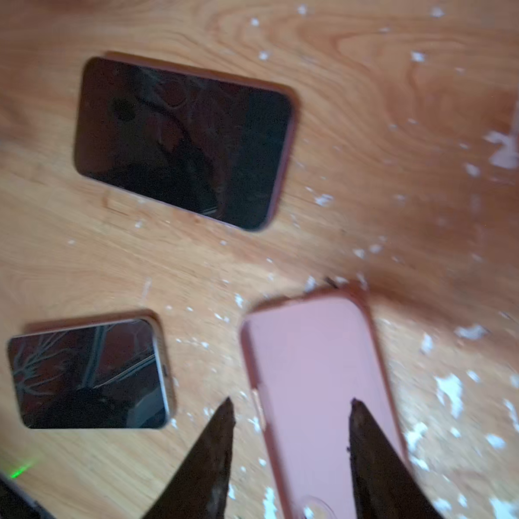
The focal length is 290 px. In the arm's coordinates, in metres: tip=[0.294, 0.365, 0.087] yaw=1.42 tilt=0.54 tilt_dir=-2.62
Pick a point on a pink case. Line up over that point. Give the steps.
Pink case: pixel (311, 354)
Where the gripper would land: (330, 345)
Error right in the image ~ -0.011 m
Error up in the image ~ -0.005 m
Image right, in the arm's axes = (cos(yaw), sin(yaw)) = (cos(1.42), sin(1.42)) = (0.150, 0.989)
Image up, in the arm's axes = (-sin(yaw), cos(yaw)) = (-0.989, 0.150)
Move = error right * image right + error up * image up = -0.011 * (0.150, 0.989) + (-0.005) * (-0.989, 0.150) = (0.003, -0.012) m
Target = tip + move = (0.294, 0.365) + (0.003, -0.012) = (0.297, 0.353) m
Distance to move = sqrt(0.003**2 + (-0.012)**2) = 0.012 m
Lined up before moving (within 0.02 m)? 0.012 < 0.02, so yes
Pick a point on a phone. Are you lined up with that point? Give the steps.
Phone: pixel (184, 134)
Where the gripper would land: (330, 345)
Error right in the image ~ -0.087 m
Error up in the image ~ 0.110 m
Image right, in the arm's axes = (cos(yaw), sin(yaw)) = (cos(1.42), sin(1.42)) = (0.150, 0.989)
Image up, in the arm's axes = (-sin(yaw), cos(yaw)) = (-0.989, 0.150)
Move = error right * image right + error up * image up = -0.087 * (0.150, 0.989) + 0.110 * (-0.989, 0.150) = (-0.122, -0.070) m
Target = tip + move = (0.294, 0.365) + (-0.122, -0.070) = (0.172, 0.295) m
Distance to move = sqrt((-0.122)**2 + (-0.070)**2) = 0.141 m
Lined up (within 0.02 m)? 0.141 >= 0.02, so no
